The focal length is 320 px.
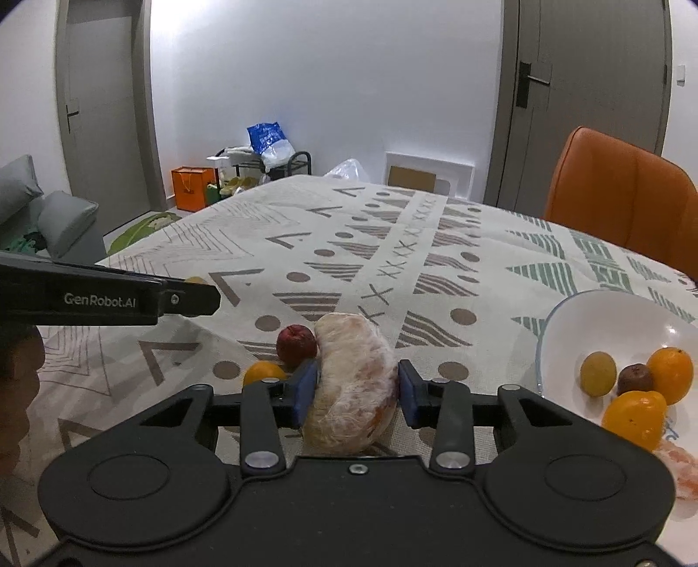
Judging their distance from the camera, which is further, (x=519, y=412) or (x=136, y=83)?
(x=136, y=83)

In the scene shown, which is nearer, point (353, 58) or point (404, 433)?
point (404, 433)

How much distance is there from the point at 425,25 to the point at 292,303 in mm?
1631

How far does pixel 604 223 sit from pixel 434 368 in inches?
23.50

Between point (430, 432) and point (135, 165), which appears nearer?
point (430, 432)

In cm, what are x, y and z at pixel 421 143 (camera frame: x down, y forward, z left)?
(-73.3, 151.8, -31.9)

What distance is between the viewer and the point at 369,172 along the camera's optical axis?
67.34 inches

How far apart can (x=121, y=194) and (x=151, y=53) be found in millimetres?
1182

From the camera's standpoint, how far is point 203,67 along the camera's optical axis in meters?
1.740

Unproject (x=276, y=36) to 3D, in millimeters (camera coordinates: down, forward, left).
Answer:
(-1487, 1461, 485)

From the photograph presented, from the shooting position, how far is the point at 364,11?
1.225 meters

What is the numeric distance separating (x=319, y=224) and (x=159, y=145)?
260.1 cm

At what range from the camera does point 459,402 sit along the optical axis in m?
0.082

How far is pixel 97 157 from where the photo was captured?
67.97 inches

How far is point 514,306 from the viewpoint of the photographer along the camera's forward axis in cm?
22.8

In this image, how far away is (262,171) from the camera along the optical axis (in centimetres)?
182.8

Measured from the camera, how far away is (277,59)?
1545mm

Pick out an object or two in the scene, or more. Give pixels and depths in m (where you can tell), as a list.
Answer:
- yellow-green round fruit [597, 374]: 0.147 m
- small brown fruit [634, 378]
- small orange citrus [263, 372]
- wide white bowl [562, 340]: 0.163 m
